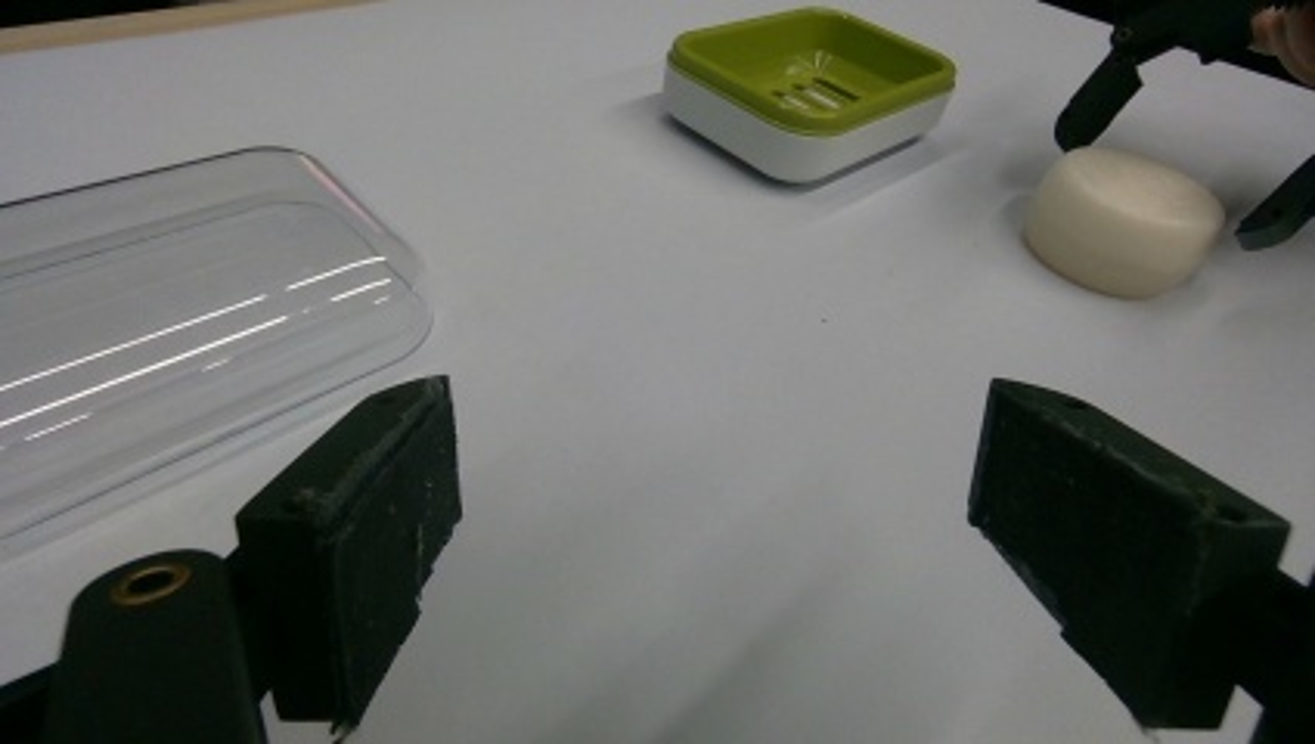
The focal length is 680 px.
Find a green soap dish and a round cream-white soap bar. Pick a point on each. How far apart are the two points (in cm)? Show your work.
Green soap dish: at (801, 85), depth ≈ 35.8 cm
Round cream-white soap bar: at (1124, 221), depth ≈ 25.6 cm
Difference across the image ≈ 14.0 cm
Depth difference = 35.8 - 25.6 = 10.2 cm
Straight-line distance = √(difference across the image² + depth difference²) = √(14.0² + 10.2²) = 17.3 cm
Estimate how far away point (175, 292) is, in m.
0.206
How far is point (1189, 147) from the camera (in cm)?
39.1
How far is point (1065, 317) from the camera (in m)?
0.263
